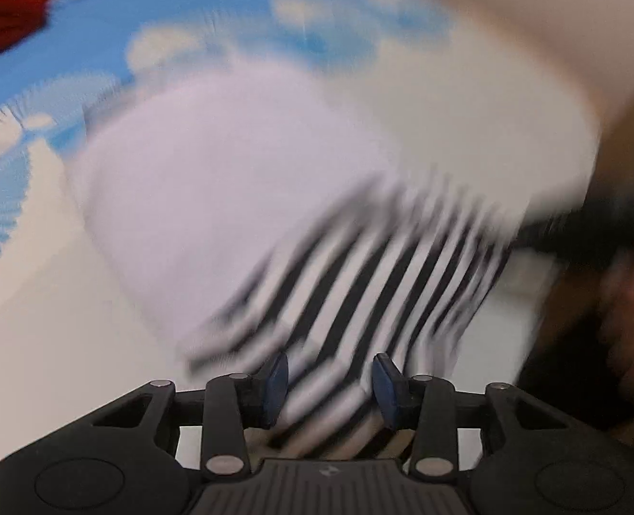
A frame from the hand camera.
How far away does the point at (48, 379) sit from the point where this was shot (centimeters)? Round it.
17

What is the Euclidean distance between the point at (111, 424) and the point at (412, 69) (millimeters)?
559

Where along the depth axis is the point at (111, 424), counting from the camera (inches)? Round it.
3

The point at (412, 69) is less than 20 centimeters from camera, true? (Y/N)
N.

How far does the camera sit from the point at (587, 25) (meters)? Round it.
0.65

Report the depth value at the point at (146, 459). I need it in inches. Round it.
2

